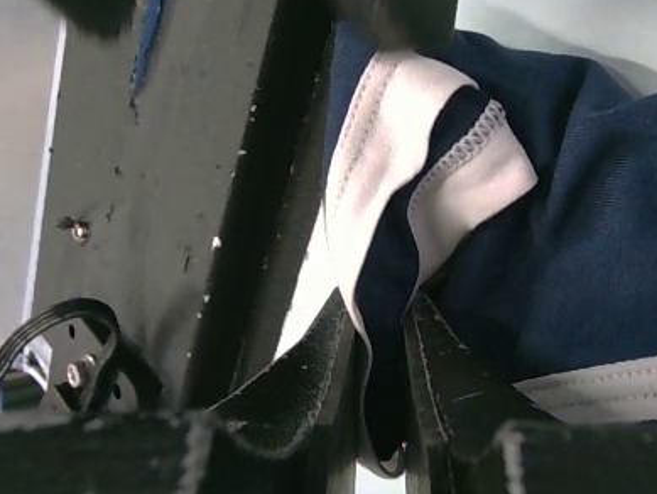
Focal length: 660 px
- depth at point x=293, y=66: 7.7 inches
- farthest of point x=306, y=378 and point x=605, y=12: point x=605, y=12
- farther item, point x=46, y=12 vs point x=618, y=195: point x=46, y=12
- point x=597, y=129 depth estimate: 4.2 inches
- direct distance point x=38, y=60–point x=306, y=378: 10.2 inches
